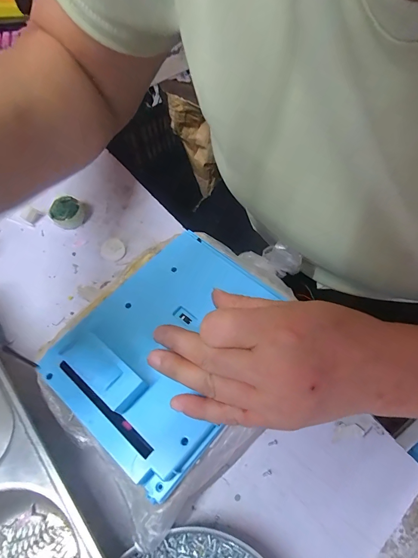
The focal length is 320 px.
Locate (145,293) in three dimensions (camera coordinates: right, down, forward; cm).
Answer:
(-4.8, 1.2, 24.4)

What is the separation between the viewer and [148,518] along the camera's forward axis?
0.187 meters

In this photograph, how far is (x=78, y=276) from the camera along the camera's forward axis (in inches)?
12.65

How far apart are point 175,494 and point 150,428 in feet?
0.146

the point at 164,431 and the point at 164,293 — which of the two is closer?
the point at 164,431

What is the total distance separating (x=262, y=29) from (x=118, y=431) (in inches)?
9.78

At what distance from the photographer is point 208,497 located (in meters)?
0.218

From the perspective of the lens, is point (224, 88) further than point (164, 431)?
Yes

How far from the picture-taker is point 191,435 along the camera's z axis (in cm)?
18.7

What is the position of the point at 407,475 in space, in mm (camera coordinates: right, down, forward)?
(148, 147, 217)

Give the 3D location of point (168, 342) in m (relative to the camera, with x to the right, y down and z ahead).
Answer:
(-0.026, 0.043, 0.206)

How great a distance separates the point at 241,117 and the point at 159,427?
20.8 cm

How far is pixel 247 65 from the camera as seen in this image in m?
0.199

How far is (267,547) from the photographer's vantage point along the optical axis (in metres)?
0.198

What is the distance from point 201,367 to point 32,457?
5.04 inches

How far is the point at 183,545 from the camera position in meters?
0.196

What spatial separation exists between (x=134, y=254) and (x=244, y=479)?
0.747 feet

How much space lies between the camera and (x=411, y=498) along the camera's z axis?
0.209 m

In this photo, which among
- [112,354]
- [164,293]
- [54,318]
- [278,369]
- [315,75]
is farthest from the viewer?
[54,318]

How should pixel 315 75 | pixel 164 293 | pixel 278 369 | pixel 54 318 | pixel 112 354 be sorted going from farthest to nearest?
pixel 54 318
pixel 164 293
pixel 112 354
pixel 315 75
pixel 278 369

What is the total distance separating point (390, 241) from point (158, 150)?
93.8 cm

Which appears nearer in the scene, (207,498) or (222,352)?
(222,352)

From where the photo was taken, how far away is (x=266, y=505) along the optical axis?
0.698 ft
